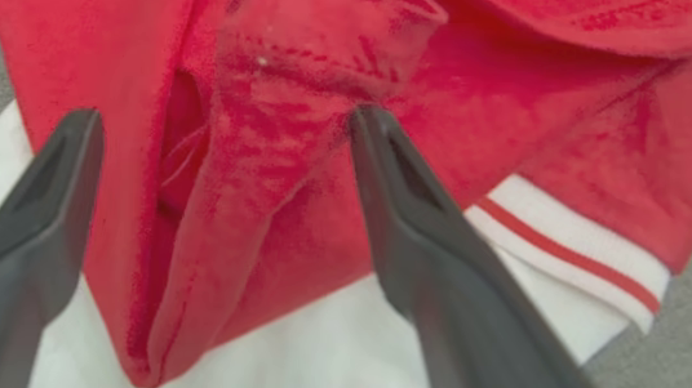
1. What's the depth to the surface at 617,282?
Roughly 16.2 cm
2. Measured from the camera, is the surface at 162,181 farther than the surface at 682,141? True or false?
False
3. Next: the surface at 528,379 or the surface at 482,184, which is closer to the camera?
The surface at 528,379
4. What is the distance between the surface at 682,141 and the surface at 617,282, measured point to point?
Roughly 3.9 cm
